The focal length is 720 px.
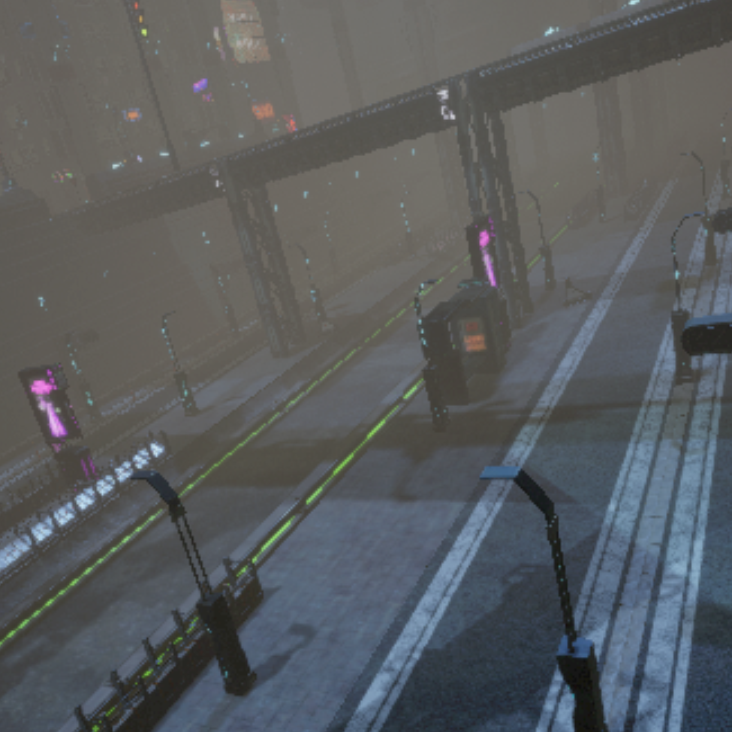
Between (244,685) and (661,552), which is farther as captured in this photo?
(661,552)

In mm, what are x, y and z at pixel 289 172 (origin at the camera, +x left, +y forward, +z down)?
(4369, 39668, -10253)

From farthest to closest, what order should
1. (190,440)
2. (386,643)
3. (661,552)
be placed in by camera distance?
(190,440) > (661,552) > (386,643)

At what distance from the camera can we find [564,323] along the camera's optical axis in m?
37.3

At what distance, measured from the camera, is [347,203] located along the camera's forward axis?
3223 inches

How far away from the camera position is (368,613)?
1790cm

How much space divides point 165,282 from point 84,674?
3868cm

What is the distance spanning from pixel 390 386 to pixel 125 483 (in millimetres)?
14665

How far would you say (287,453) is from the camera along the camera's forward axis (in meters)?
32.3

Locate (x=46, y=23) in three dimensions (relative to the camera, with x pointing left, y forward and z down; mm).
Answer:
(23469, 51667, -24889)

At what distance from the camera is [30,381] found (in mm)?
28514

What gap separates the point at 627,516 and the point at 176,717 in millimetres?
12472

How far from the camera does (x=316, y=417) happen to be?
35952 millimetres

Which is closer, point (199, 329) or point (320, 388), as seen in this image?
point (320, 388)

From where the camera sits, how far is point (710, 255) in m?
40.3

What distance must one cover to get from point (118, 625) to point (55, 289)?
2952 centimetres

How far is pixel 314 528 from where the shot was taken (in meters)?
22.7

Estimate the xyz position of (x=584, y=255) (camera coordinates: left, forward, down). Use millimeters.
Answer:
(-13325, 50090, -6727)

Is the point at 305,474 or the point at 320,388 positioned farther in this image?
the point at 320,388

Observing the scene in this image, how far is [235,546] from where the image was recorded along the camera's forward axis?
25.0 metres

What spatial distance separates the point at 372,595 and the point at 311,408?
63.7 ft

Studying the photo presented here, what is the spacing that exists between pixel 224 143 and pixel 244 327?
18.5 m

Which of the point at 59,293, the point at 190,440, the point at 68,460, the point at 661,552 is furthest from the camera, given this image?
the point at 59,293
